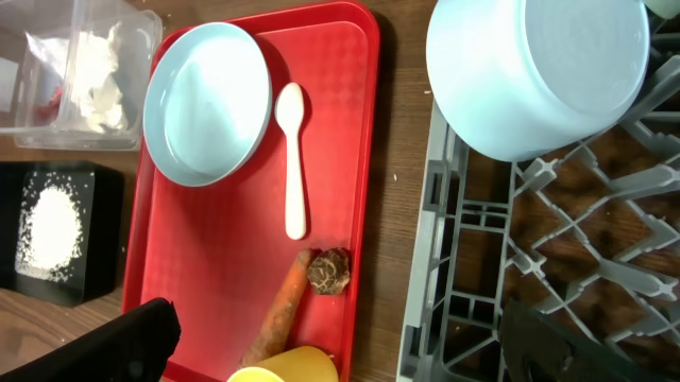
finger alignment to the pale blue bowl seen at (208, 93): left 6 in and up 0 in
TCP to the pale blue bowl seen at (208, 93) along tool axis: 13 in
